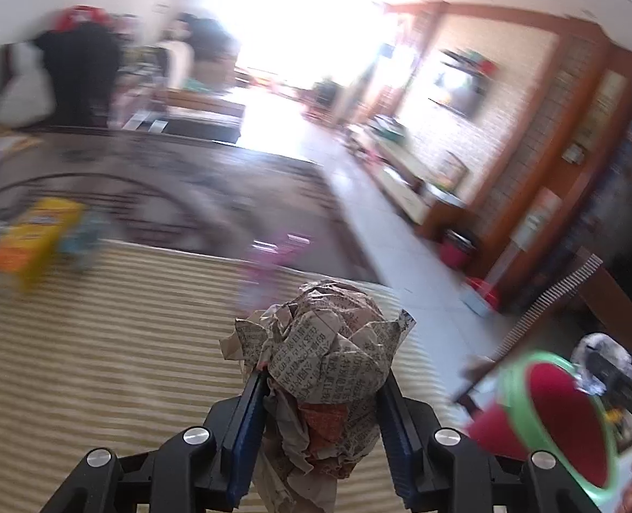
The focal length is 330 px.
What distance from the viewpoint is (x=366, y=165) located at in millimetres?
3497

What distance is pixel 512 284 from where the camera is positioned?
202.5cm

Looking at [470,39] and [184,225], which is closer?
[184,225]

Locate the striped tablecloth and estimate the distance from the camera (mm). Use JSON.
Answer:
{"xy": [52, 389], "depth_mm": 184}

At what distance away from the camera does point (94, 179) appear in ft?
1.408

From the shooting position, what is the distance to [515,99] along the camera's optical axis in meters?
2.149

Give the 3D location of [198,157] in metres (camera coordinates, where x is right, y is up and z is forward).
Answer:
(-0.226, 0.196, 0.602)

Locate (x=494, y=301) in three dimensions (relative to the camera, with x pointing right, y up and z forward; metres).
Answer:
(1.202, -0.277, 2.006)

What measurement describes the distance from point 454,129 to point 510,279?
1.579 metres

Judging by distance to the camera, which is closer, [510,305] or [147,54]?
[147,54]

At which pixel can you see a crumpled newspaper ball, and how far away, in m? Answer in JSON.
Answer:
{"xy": [322, 356], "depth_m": 0.093}

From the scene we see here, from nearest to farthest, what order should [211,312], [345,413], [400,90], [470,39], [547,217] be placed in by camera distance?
[345,413] → [211,312] → [547,217] → [470,39] → [400,90]

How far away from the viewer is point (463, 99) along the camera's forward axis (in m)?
2.673

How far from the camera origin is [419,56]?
11.067 ft

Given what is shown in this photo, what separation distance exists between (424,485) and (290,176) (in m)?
0.654

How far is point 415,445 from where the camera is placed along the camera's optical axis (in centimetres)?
6.9

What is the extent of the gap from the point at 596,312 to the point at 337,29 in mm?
5048

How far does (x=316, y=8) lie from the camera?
3838mm

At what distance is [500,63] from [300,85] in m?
3.137

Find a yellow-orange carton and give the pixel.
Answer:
[36, 243]
